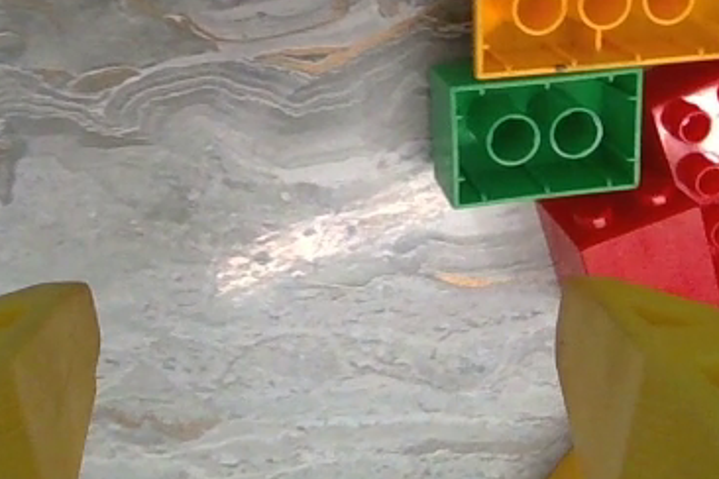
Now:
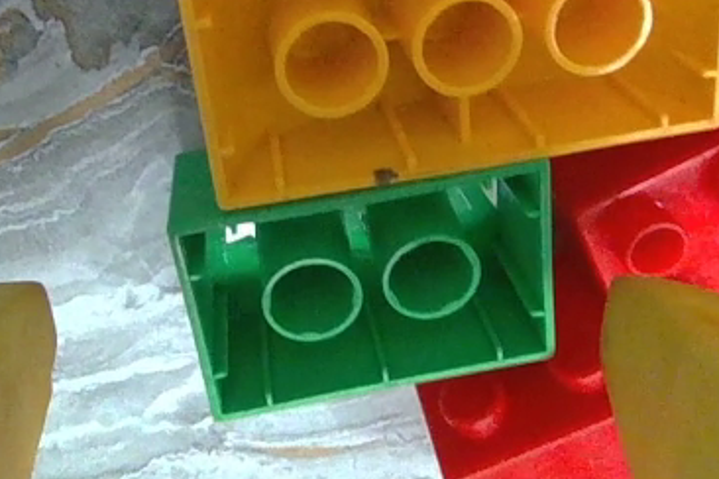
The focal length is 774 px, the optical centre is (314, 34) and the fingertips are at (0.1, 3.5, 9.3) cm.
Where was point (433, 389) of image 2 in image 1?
[569, 202]
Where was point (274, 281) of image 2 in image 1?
[494, 126]
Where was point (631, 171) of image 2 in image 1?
[681, 84]
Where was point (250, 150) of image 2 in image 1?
[492, 50]
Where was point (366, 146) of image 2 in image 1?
[549, 53]
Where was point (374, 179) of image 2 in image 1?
[554, 69]
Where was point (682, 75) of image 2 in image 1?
[710, 28]
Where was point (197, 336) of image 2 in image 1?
[452, 156]
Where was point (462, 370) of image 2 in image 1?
[588, 190]
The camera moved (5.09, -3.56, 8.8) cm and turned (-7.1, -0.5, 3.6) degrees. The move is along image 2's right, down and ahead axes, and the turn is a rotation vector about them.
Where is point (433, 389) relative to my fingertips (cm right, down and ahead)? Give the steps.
In image 1: (569, 202)
Lens distortion: small
Without the rotation = (569, 202) rotated by (7.1, 0.5, -3.6) degrees = (579, 88)
Disparity in y = 88 - 389 = -301 px
Pixels from centre = 88 - 34 = 54 px
Depth = (focal length * move down - pixels from centre * move ahead) / disparity = (774 * (-3.56) - 54 * 8.8) / (-301) = (-2755.44 - 475.2) / (-301) = -3230.64 / (-301) = 10.7 cm
Right of the camera = (x - centre x) * depth / focal length = (433 - 314) * 10.7 / 774 = 1.6 cm
Down from the camera = (y - centre y) * depth / focal length = (389 - 34) * 10.7 / 774 = 4.9 cm
From the fingertips = (right, down, depth) - fingertips = (1.6, 4.9, 10.7) - (0.1, 3.5, 9.3) = (1.5, 1.4, 1.4) cm
Would closing now pinch that exact spot? no
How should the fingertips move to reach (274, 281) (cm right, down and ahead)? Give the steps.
In image 1: (494, 126)
Lens distortion: small
Without the rotation = (494, 126) rotated by (7.1, 0.5, -3.6) degrees = (502, 18)
Disparity in y = 18 - 281 = -263 px
Pixels from centre = 18 - 34 = -16 px
Depth = (focal length * move down - pixels from centre * move ahead) / disparity = (774 * (-3.56) - (-16) * 8.8) / (-263) = (-2755.44 - (-140.8)) / (-263) = -2614.64 / (-263) = 9.9 cm
Right of the camera = (x - centre x) * depth / focal length = (274 - 314) * 9.9 / 774 = -0.5 cm
Down from the camera = (y - centre y) * depth / focal length = (281 - 34) * 9.9 / 774 = 3.2 cm
From the fingertips = (right, down, depth) - fingertips = (-0.5, 3.2, 9.9) - (0.1, 3.5, 9.3) = (-0.6, -0.3, 0.6) cm
Would closing now pinch that exact spot? maybe
